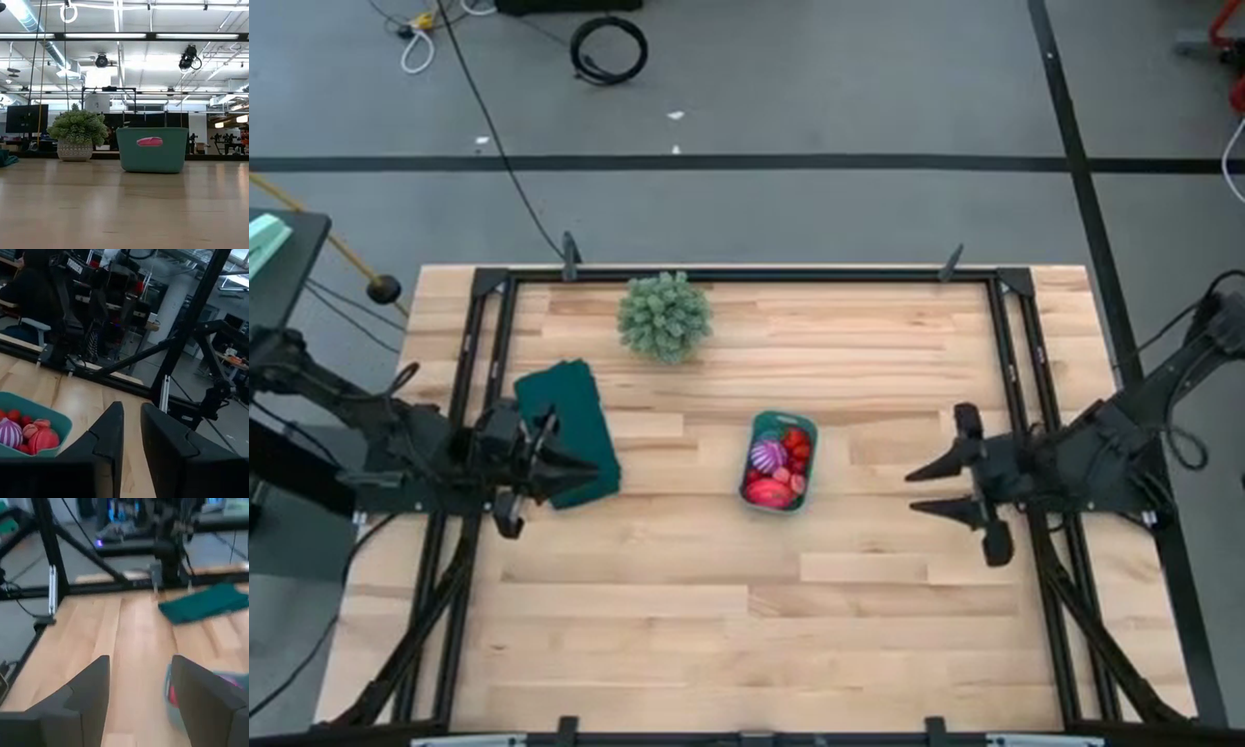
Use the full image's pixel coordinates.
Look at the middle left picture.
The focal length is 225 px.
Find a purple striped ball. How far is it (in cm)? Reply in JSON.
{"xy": [5, 432], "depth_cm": 34.8}
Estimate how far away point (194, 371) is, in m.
4.330
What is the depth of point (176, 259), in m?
4.491
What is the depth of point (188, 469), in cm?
5.7
